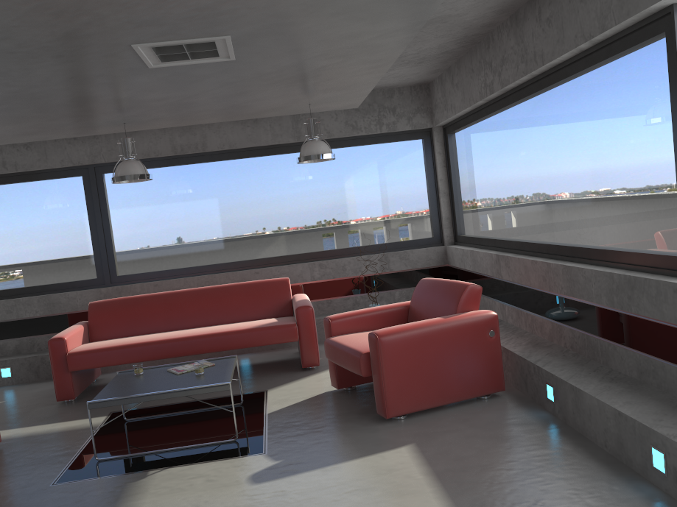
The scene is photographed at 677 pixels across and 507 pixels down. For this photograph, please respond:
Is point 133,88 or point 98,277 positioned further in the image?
point 98,277

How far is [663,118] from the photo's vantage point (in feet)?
12.6

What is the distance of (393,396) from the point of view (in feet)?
15.4

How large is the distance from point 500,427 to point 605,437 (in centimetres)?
75

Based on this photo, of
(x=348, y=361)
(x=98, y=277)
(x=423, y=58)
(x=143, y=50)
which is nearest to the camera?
(x=143, y=50)

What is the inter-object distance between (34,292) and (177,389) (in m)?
4.15

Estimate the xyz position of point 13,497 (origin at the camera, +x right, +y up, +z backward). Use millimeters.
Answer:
(-2063, -1553, -4103)

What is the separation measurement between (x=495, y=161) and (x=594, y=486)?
395 centimetres

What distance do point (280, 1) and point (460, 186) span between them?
5.05 meters

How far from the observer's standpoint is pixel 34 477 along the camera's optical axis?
443cm

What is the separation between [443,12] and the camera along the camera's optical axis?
5067mm

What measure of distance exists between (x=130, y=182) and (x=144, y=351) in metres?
1.68

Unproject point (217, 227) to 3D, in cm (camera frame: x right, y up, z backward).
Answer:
(-150, 32, -812)

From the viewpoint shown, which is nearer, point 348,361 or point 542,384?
point 542,384

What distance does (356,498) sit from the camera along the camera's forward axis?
3551 millimetres

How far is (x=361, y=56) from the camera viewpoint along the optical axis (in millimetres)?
4681

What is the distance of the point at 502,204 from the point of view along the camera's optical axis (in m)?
6.63

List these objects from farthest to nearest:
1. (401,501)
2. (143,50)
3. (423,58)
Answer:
(423,58), (143,50), (401,501)

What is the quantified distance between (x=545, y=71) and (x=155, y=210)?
491cm

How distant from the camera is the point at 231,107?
6.11 metres

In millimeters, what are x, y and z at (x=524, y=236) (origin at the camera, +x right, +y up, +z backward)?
(1749, 158, -6156)

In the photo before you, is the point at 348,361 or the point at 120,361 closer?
the point at 348,361

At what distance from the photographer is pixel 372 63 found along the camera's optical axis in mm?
4966
